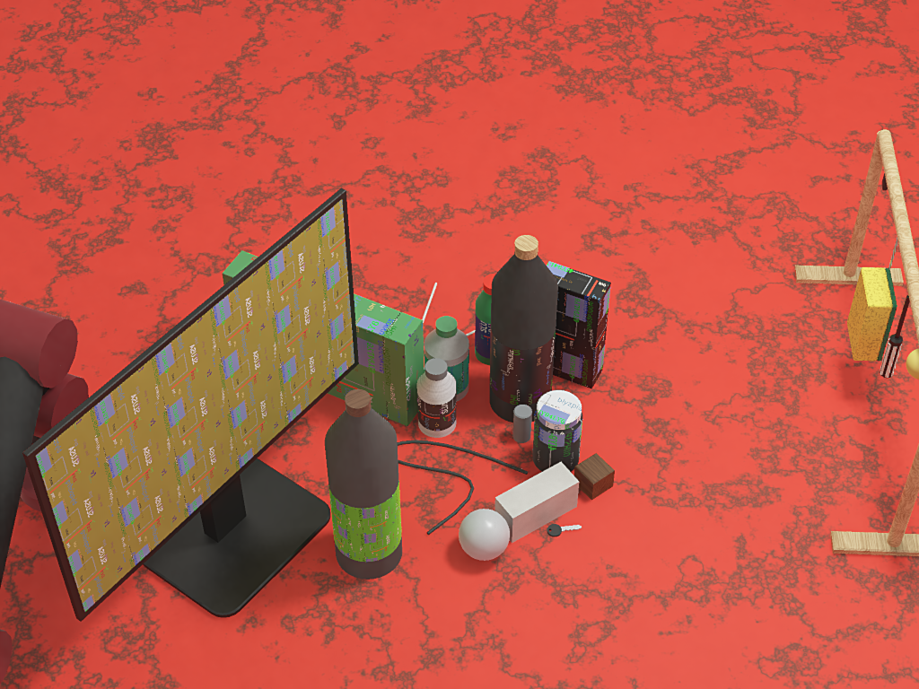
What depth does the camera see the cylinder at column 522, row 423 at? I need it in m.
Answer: 2.22 m
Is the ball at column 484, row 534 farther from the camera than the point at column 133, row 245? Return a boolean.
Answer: false
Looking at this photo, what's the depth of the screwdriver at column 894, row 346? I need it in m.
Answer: 2.13 m
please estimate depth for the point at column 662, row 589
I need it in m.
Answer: 2.09 m
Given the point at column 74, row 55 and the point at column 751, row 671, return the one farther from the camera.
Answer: the point at column 74, row 55
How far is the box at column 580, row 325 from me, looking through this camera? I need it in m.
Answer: 2.23 m
